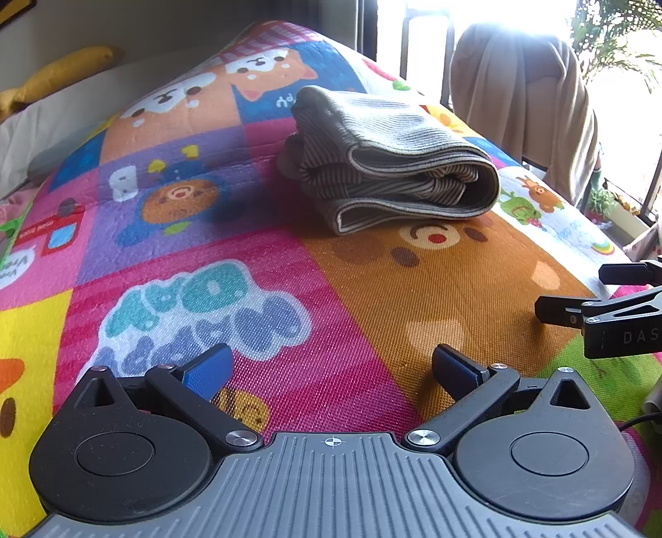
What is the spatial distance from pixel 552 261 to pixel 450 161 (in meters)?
0.13

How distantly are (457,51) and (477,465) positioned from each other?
1.15 meters

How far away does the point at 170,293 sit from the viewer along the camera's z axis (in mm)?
190

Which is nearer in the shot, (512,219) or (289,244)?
(289,244)

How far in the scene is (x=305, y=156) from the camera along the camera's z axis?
23.4 centimetres

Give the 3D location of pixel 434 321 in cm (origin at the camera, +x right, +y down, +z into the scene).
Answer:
(6.0, 2.7, 17.6)

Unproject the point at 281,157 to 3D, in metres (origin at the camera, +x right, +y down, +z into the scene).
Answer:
(-0.057, -0.133, 0.332)

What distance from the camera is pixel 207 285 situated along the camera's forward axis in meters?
0.20

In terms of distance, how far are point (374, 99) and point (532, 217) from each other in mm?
204

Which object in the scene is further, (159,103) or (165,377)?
(159,103)

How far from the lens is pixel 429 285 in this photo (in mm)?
197

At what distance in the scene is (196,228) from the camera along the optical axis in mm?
247

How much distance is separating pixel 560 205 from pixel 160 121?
499 millimetres

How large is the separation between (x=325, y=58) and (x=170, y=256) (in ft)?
1.31

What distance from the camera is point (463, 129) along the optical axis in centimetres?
42.6

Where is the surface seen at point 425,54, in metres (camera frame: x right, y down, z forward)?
(0.881, -2.070, 2.291)

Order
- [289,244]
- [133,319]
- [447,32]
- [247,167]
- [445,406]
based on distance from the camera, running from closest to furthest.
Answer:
[445,406] < [133,319] < [289,244] < [247,167] < [447,32]

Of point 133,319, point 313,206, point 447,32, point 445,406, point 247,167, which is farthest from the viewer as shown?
point 447,32

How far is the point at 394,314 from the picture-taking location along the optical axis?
180mm

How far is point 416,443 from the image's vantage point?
2.39 inches

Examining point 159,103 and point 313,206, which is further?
point 159,103

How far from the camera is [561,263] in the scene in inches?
8.68

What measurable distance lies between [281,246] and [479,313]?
0.15 metres
